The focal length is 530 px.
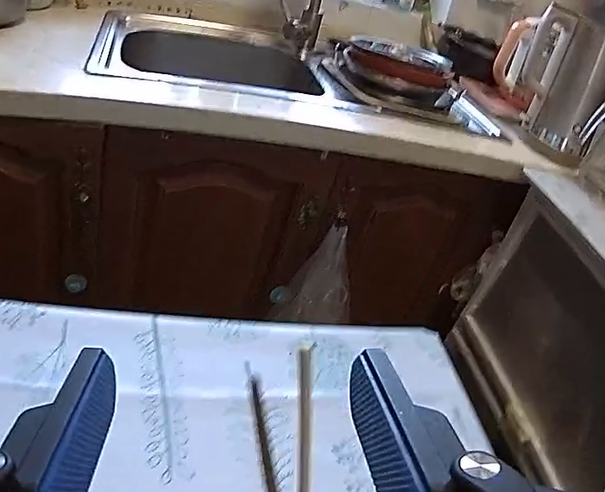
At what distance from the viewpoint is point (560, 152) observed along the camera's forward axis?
1.029 m

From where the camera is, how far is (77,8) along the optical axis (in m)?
1.071

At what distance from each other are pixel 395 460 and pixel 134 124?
2.386 feet

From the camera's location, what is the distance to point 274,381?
526 mm

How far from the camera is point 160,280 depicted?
36.64 inches

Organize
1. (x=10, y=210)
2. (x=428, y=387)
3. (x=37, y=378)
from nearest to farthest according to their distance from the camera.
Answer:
(x=37, y=378), (x=428, y=387), (x=10, y=210)

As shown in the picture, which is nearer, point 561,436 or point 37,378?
point 37,378

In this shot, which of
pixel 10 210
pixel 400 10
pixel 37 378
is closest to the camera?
pixel 37 378

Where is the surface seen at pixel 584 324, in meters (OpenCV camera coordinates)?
(0.495, 0.137, 0.827)

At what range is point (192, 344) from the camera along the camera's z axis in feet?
1.750

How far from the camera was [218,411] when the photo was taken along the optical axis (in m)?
0.477

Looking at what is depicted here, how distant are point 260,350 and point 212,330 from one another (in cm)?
5.5

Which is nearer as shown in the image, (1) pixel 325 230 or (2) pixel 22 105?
(2) pixel 22 105

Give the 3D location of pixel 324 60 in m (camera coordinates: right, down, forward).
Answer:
(0.057, -0.409, 1.135)

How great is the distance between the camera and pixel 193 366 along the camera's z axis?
0.509 m

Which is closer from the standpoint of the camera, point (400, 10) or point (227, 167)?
point (227, 167)

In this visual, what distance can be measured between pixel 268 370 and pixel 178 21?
3.082ft

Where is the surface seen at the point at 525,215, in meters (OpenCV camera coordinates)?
(0.444, -0.057, 0.991)

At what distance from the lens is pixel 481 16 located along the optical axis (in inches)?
54.34

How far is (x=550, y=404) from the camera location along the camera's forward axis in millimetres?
884

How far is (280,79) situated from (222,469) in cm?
80.5

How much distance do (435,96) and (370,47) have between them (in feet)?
0.560

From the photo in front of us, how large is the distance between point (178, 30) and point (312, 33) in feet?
1.045
